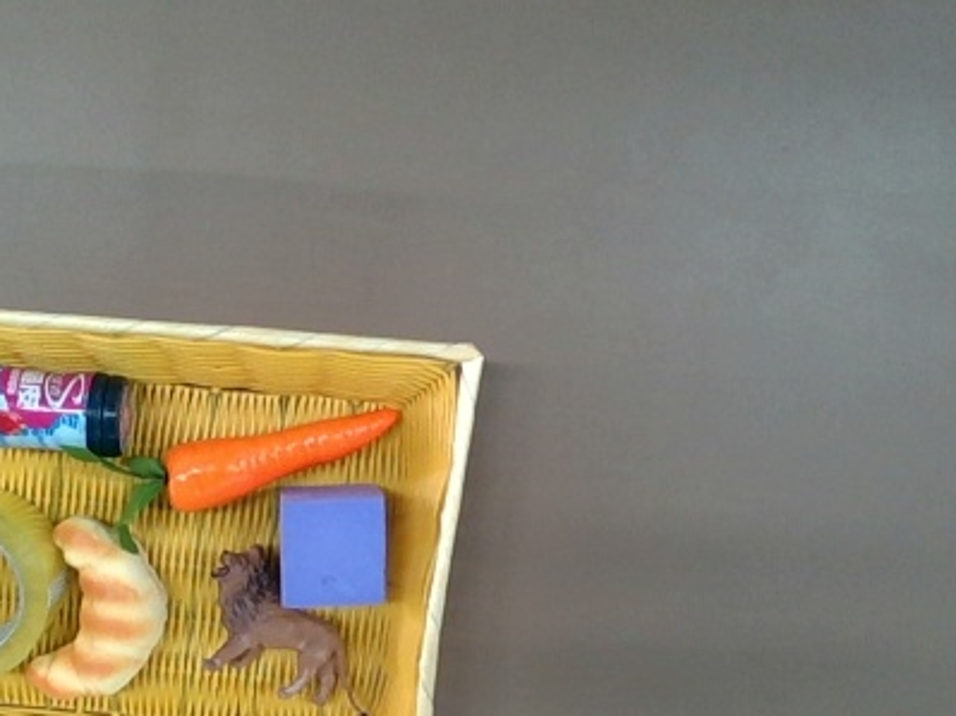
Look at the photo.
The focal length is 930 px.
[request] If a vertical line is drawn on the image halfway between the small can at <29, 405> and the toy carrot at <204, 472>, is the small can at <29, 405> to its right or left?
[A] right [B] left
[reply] [B]
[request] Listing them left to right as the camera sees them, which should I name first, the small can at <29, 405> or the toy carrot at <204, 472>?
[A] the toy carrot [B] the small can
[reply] [B]
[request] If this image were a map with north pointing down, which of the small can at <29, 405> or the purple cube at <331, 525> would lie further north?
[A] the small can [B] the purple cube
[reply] [B]
